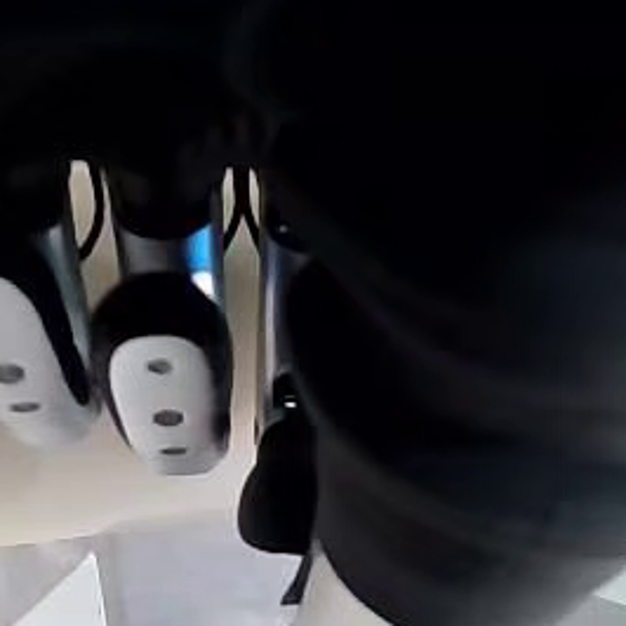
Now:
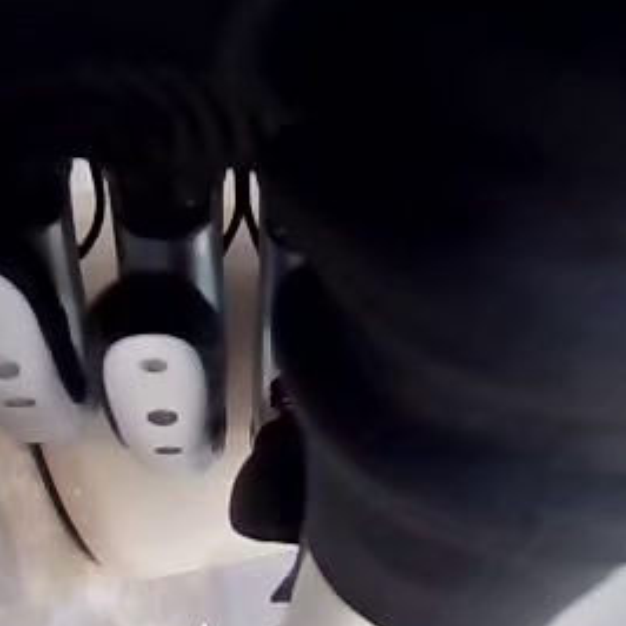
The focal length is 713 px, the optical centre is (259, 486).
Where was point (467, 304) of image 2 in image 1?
on the gripper
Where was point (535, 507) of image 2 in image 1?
on the gripper
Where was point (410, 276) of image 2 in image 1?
on the gripper
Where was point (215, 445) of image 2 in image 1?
on the gripper
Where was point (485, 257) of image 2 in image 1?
on the gripper
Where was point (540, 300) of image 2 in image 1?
on the gripper
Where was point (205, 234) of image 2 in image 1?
on the gripper
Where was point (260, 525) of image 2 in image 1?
on the gripper
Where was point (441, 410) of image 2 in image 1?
on the gripper
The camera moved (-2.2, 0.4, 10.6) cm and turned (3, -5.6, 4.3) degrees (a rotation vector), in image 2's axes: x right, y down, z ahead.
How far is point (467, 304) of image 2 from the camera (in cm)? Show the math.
Match in image 1: it moves with the camera, so can't triangulate
Depth by eye ≈ 5.0 cm
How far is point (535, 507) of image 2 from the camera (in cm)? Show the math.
Match in image 1: it moves with the camera, so can't triangulate
Depth by eye ≈ 5.7 cm
